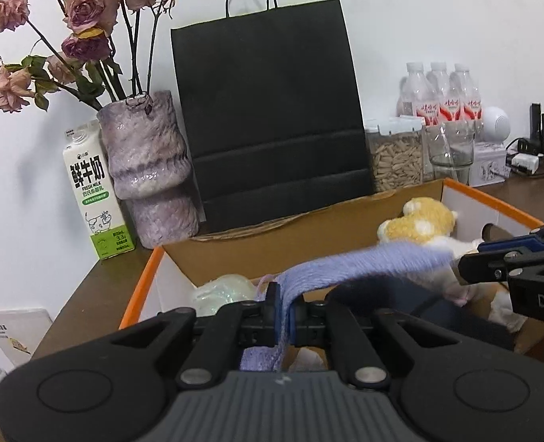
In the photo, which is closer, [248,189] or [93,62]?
[93,62]

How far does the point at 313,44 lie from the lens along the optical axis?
0.363 metres

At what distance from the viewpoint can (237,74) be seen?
0.380m

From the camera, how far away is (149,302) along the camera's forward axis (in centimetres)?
21.8

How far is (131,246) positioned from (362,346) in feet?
1.616

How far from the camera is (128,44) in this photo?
42.4 centimetres

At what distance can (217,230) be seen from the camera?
451 millimetres

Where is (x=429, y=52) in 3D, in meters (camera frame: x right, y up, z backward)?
(0.317, 0.342, -0.473)

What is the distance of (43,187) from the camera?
0.517 m

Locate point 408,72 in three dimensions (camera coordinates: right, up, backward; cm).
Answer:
(25.2, 27.5, -46.1)

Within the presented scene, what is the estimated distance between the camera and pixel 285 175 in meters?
0.433

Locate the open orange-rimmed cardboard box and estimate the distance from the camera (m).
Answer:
(143, 283), 0.224 m

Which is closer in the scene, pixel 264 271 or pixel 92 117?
pixel 264 271

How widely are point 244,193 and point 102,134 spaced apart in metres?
0.244

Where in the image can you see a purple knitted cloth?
(366, 263)

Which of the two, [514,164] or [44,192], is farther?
[44,192]

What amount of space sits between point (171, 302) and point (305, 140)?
0.941ft

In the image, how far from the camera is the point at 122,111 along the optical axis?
36.7 centimetres

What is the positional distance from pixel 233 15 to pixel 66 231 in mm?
567
